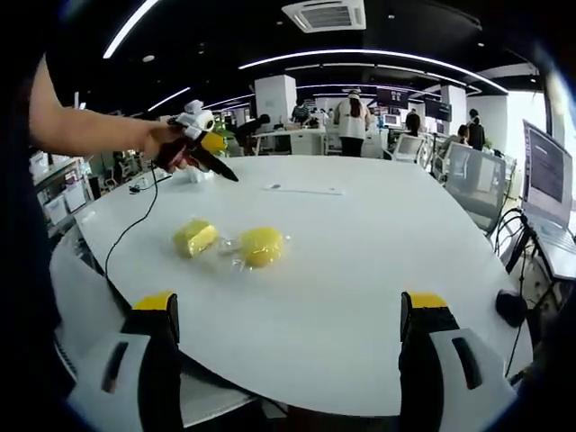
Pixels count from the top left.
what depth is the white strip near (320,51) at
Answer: 284.5cm
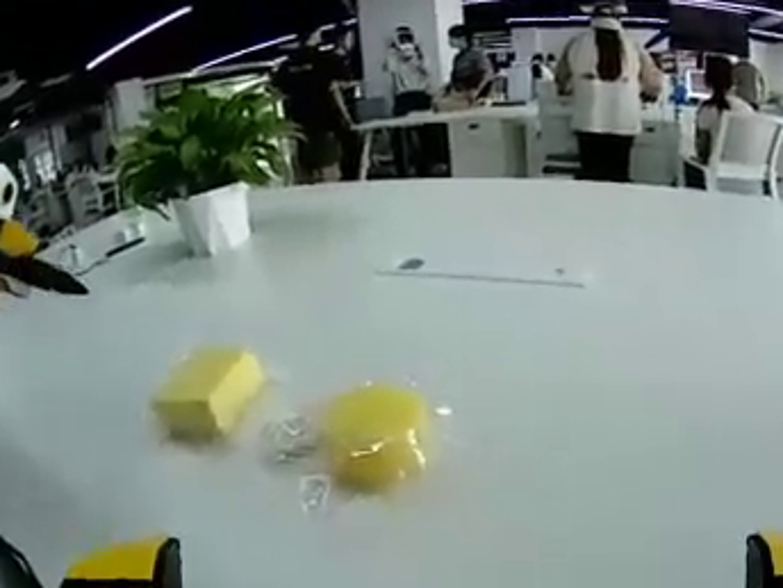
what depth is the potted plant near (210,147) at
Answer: 72.7cm
